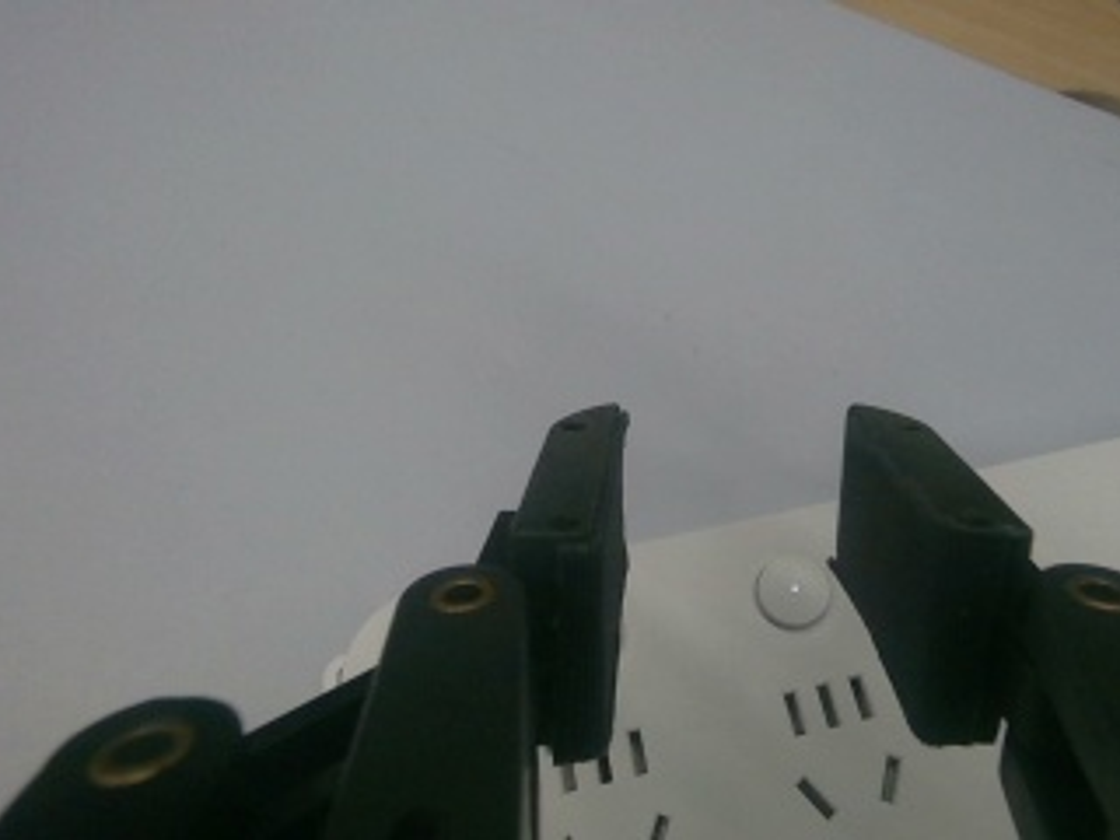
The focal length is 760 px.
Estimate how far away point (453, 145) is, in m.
0.25
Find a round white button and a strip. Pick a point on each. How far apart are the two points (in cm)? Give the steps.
Round white button: at (792, 589), depth ≈ 14.9 cm
Strip: at (1086, 516), depth ≈ 15.6 cm
Difference across the image ≈ 6.4 cm
Depth difference = 15.6 - 14.9 = 0.7 cm
Straight-line distance = sqrt(difference across the image^2 + depth difference^2) = sqrt(6.4^2 + 0.7^2) = 6.4 cm
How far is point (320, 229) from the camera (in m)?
0.24
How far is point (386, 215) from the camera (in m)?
0.24
